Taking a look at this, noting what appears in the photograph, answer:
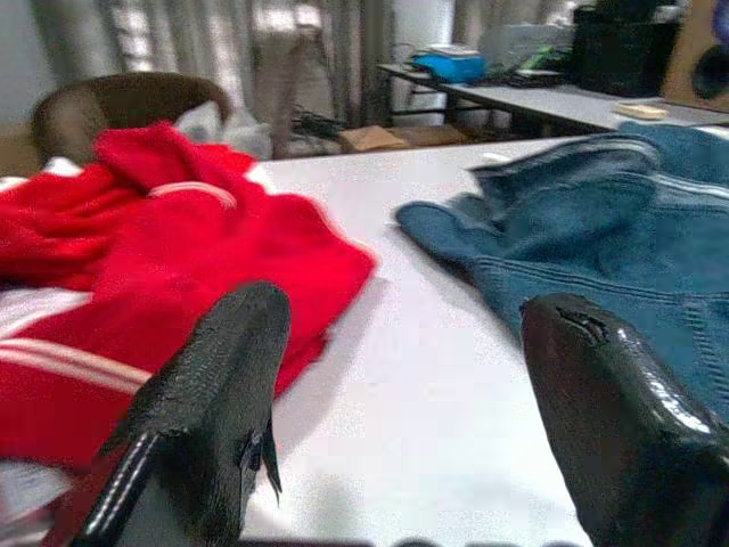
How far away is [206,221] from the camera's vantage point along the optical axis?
1.078 ft

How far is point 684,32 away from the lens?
103.0cm

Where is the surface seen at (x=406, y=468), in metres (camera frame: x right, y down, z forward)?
(0.016, 0.090, 0.217)

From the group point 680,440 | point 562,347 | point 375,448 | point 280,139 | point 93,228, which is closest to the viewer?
point 680,440

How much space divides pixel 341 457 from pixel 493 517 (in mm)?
72

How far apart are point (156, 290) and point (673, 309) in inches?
12.10

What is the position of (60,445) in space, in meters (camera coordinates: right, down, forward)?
(-0.113, 0.061, 0.169)

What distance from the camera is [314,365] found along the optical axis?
0.935 ft

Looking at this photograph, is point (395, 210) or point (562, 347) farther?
point (395, 210)

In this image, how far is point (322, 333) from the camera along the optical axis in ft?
0.953

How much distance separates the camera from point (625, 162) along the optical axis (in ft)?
1.237

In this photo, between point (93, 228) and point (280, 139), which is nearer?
point (93, 228)

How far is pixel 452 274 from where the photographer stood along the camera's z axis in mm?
384

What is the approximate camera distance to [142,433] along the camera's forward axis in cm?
5.6

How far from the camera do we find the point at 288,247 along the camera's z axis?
0.316 metres

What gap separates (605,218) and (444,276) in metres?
0.130

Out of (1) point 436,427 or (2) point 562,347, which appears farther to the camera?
(1) point 436,427

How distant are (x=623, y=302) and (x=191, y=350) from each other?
31.4 centimetres

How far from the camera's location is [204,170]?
0.416 metres

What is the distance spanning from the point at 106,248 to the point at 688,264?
0.429m

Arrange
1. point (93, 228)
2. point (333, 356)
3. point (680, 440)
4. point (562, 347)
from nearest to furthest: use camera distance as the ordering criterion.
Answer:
point (680, 440)
point (562, 347)
point (333, 356)
point (93, 228)

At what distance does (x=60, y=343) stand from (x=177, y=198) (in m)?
0.193

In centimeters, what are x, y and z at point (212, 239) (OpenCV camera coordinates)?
(-10.6, -2.4, 31.0)
